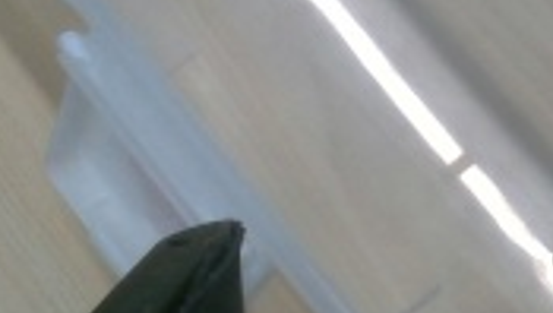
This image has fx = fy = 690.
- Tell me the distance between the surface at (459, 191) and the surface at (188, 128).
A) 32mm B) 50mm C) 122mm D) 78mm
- C)
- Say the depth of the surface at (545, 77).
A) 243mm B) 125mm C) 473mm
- A)
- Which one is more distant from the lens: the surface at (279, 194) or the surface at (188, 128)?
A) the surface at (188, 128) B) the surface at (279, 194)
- B)
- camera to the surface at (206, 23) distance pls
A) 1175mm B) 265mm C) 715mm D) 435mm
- B)
